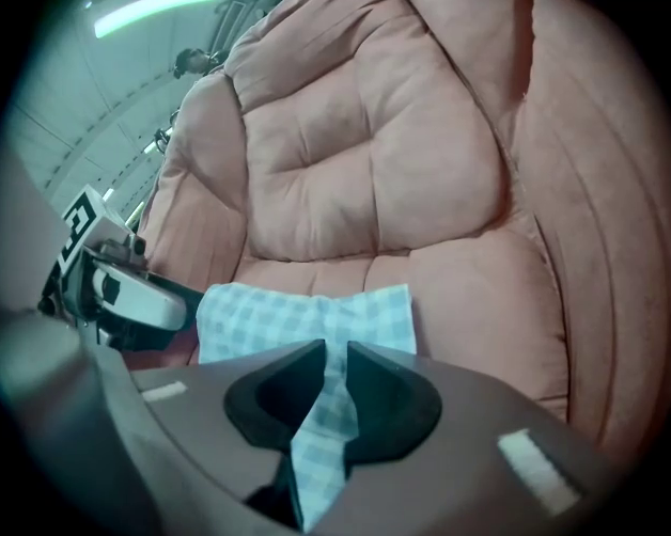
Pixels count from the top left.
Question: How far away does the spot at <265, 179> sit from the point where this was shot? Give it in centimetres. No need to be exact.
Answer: I'd estimate 25 centimetres.

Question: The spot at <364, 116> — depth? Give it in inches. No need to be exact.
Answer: Roughly 6 inches from the viewpoint.

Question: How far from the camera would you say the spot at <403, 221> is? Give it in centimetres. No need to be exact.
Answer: I'd estimate 15 centimetres.

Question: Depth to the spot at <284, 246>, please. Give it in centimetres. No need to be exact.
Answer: 25 centimetres.

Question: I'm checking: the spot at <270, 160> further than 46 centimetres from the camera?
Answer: no

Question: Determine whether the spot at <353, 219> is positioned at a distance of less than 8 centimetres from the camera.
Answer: no

